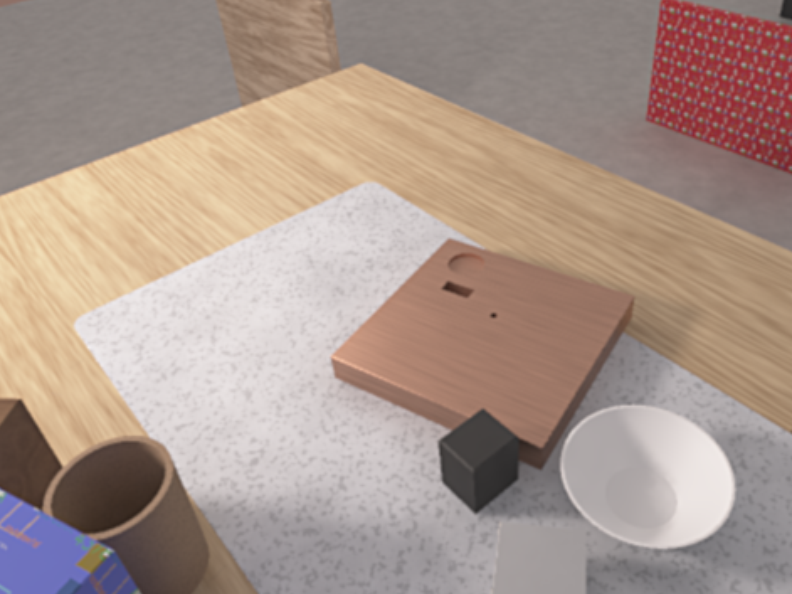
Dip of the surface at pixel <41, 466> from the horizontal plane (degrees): 90
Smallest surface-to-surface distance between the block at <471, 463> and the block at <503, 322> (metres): 0.005
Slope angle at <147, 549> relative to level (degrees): 89
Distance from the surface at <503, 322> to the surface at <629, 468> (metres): 0.163
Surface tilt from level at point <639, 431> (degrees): 44
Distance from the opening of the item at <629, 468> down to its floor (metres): 0.031
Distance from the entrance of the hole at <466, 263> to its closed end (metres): 0.005
